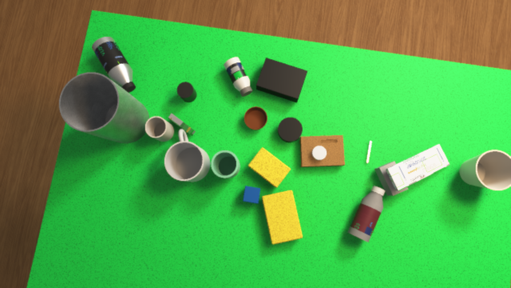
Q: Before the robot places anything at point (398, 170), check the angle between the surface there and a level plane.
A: 17 degrees
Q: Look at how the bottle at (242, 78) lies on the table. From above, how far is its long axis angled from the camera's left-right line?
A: 64 degrees
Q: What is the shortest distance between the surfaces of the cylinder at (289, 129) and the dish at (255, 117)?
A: 0.03 metres
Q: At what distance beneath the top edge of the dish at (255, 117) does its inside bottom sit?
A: 0.02 metres
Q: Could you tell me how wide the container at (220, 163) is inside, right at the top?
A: 0.05 metres
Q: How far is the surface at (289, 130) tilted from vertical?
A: 90 degrees
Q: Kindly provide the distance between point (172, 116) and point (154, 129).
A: 0.06 metres
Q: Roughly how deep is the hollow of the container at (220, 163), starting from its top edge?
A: 0.08 metres
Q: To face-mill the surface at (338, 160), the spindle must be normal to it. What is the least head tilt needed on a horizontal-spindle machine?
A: 90 degrees
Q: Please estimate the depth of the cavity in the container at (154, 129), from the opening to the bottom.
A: 0.06 metres
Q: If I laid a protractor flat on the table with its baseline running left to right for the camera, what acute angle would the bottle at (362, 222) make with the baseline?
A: 64 degrees
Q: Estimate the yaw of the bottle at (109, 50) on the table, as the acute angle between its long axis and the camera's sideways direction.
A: 57 degrees
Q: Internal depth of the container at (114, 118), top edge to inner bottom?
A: 0.20 metres
